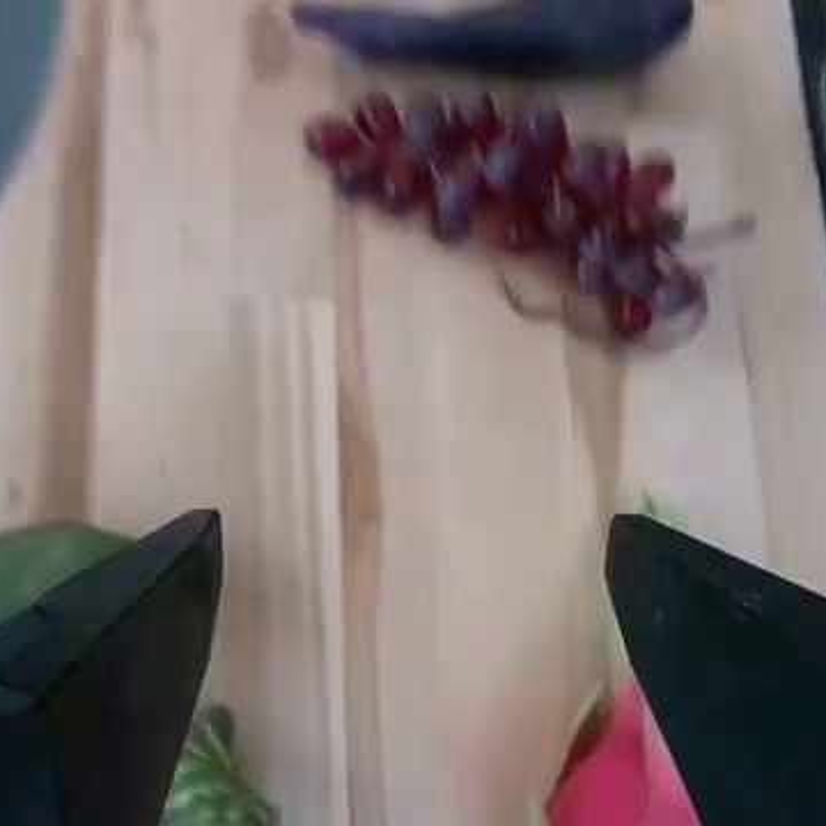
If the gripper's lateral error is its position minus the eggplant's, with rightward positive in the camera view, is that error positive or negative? Negative.
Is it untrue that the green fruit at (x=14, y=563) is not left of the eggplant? Yes.
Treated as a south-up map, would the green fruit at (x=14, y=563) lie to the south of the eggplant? No.
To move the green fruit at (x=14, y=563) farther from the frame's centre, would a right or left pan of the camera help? Right.
